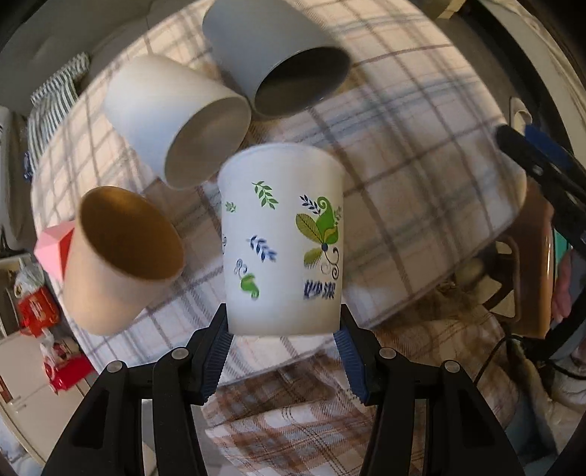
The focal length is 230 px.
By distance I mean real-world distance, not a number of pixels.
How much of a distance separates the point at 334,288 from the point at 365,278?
0.242 feet

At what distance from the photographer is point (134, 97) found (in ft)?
0.305

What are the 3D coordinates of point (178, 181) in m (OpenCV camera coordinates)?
(-0.070, -0.036, 0.127)

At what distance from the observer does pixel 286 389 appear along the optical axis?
0.174m

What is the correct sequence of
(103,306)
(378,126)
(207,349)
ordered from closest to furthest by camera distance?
1. (207,349)
2. (103,306)
3. (378,126)

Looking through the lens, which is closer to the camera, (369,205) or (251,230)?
(251,230)

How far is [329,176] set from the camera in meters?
0.098

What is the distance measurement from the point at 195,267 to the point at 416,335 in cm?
19.2

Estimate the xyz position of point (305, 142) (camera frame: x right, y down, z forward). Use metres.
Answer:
(0.009, -0.068, 0.153)

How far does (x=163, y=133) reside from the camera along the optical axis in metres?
0.093

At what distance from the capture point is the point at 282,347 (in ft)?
0.545

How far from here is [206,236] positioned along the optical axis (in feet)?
0.534

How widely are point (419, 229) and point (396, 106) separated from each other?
0.097 metres

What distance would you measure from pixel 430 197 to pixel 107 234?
0.241 meters

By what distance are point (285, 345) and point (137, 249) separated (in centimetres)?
13.8

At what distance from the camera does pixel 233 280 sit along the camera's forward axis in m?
0.091

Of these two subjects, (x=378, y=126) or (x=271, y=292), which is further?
(x=378, y=126)

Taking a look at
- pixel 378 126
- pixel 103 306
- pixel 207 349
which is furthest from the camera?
pixel 378 126

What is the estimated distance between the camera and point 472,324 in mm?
193

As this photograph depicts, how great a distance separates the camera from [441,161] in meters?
0.148

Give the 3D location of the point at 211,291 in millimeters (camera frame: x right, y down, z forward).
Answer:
(-62, 41, 166)

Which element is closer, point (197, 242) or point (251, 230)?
point (251, 230)

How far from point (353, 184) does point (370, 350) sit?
11.1 cm
